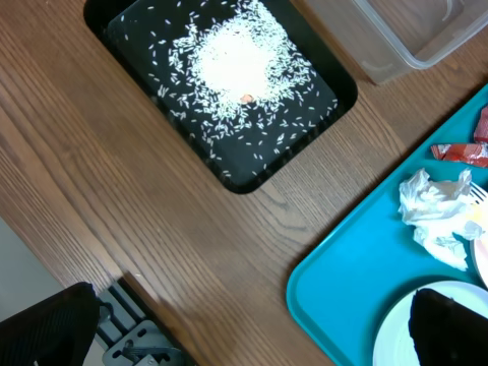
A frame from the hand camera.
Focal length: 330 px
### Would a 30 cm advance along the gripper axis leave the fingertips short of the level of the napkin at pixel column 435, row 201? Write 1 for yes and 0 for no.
0

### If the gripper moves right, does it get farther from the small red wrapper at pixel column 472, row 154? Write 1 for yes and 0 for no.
0

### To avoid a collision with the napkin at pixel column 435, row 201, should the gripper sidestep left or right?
left

